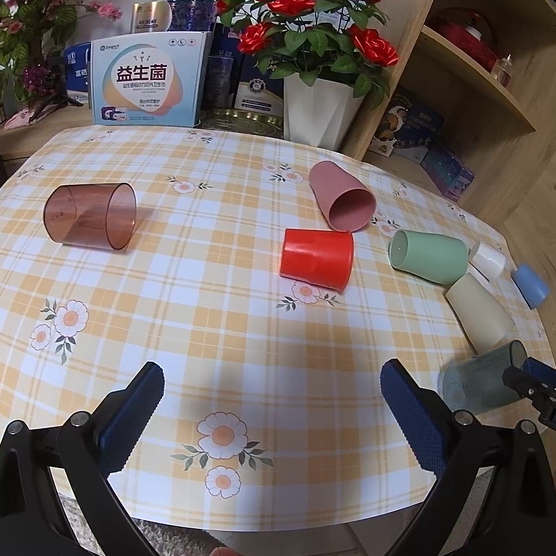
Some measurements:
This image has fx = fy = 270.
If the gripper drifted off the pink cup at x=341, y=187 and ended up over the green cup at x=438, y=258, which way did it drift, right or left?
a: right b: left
a
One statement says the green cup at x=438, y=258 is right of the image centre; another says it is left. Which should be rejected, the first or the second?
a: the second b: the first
a
